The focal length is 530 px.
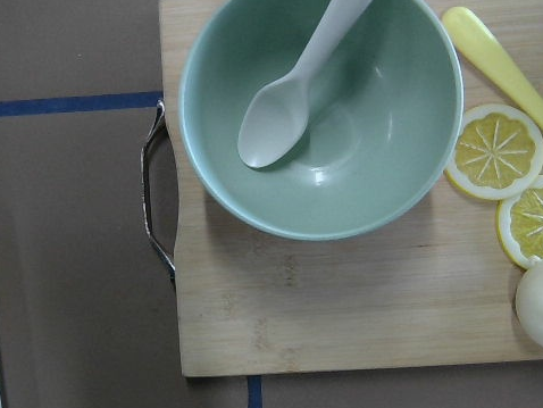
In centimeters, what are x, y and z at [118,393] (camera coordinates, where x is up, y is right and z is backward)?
(-12.4, -10.0, -33.5)

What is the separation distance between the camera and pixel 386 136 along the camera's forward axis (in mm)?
291

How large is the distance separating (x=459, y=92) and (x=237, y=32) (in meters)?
0.115

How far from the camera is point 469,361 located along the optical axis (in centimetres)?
32.0

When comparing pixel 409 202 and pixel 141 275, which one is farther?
pixel 141 275

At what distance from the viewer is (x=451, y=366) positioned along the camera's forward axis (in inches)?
12.97

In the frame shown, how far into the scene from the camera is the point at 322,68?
27.5 centimetres

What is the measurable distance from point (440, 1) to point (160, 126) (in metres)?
0.190

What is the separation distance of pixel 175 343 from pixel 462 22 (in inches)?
10.54

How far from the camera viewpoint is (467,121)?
324 millimetres

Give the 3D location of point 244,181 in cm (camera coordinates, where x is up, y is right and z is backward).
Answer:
(1.3, -1.5, -29.1)

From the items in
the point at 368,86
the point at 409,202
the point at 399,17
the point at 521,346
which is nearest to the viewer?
the point at 409,202

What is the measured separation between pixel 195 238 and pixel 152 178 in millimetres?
51

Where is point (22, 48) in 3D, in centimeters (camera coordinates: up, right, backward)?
(10.4, -16.7, -34.8)

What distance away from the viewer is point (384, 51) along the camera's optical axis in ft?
0.936

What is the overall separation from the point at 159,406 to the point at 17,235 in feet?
0.481

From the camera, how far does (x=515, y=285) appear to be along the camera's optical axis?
321mm

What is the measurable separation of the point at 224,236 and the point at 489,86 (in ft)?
0.606

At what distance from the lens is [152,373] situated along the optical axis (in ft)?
1.101

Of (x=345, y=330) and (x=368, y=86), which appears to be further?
(x=345, y=330)

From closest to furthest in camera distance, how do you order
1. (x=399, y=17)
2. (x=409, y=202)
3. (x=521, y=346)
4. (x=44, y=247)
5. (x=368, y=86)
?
1. (x=409, y=202)
2. (x=399, y=17)
3. (x=368, y=86)
4. (x=521, y=346)
5. (x=44, y=247)

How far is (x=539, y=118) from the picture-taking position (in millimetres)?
324

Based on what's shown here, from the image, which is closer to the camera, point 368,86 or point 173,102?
point 368,86
